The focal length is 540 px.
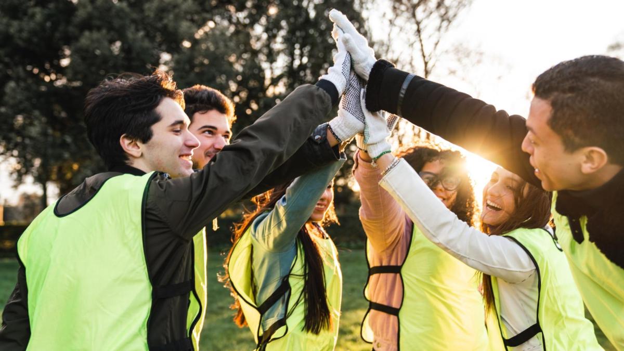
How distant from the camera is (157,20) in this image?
59.1 ft

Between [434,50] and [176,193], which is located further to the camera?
[434,50]

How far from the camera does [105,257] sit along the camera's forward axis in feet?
6.80

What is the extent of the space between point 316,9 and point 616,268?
21.2m

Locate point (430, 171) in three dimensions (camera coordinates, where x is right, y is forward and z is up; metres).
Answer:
(0.78, 3.55, 0.02)

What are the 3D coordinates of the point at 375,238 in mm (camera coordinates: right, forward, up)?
(376, 3186, -377)

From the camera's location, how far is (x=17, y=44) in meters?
18.0

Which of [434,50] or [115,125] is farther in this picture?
[434,50]

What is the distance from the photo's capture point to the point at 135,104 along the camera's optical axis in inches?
96.0

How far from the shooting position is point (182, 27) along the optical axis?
1772 centimetres

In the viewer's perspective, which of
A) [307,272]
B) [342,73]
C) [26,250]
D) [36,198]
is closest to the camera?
[26,250]

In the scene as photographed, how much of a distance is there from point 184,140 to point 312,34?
2005 cm

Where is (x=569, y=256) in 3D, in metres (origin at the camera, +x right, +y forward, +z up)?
(1.01, 2.09, -0.31)

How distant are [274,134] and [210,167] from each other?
321mm

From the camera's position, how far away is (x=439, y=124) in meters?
2.49

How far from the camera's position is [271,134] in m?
2.33

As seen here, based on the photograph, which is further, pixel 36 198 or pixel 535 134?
pixel 36 198

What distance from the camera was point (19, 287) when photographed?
2.33 m

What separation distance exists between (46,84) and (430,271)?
18.5m

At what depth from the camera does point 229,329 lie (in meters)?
8.81

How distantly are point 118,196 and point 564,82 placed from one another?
169 centimetres

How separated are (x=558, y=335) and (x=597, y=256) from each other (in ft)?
3.00

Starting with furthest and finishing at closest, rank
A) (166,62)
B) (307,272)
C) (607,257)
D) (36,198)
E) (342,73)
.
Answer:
(36,198)
(166,62)
(307,272)
(342,73)
(607,257)
